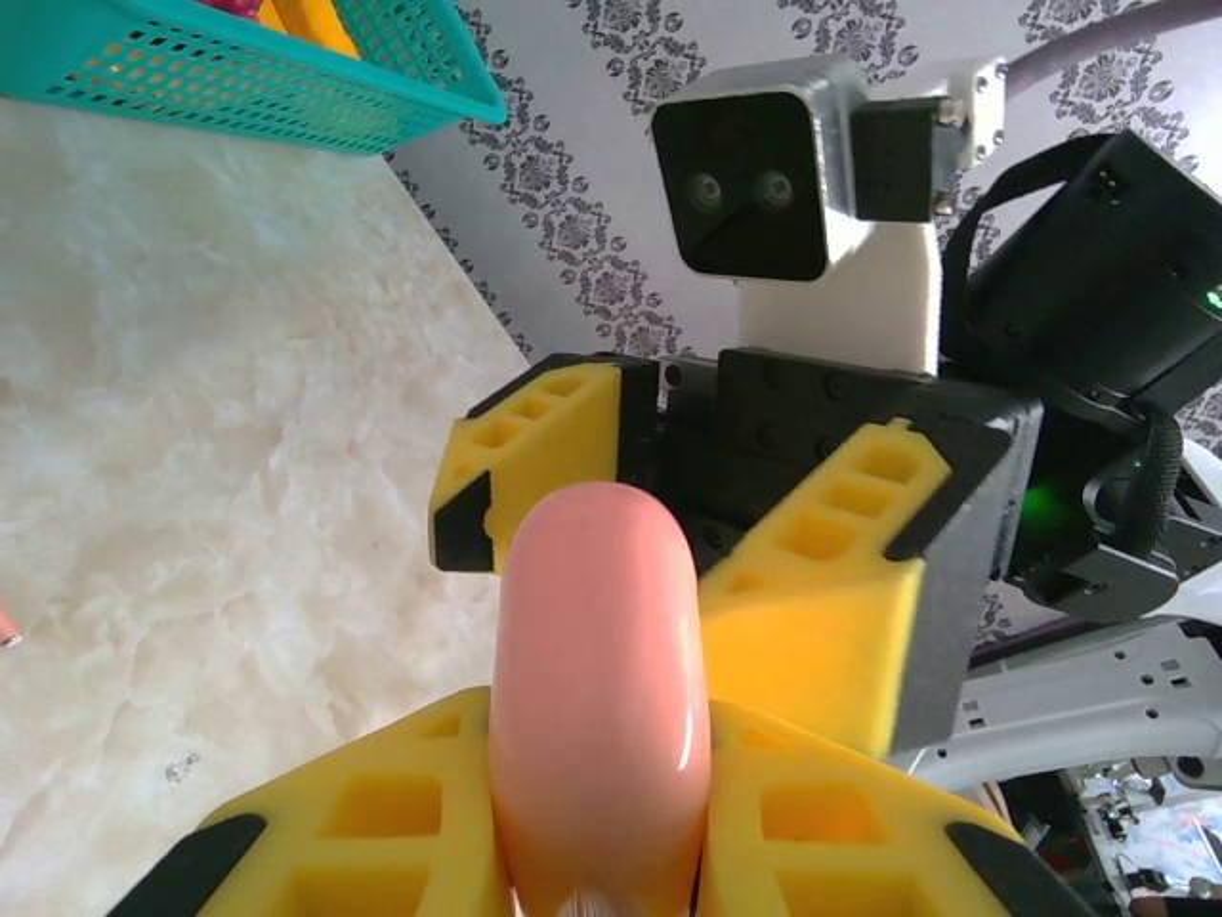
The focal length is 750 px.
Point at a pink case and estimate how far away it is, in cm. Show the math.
Position in the image: (596, 690)
Opposite edges: (491, 699), (707, 699)
Size in pixels = 707 - 491 = 216 px
Real size ~ 2.0 cm
Depth = focal length * real size / size in pixels = 750 * 2.0 / 216 = 6.9 cm
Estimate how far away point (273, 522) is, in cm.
35.2
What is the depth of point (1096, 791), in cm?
311.7
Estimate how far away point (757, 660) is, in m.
0.11
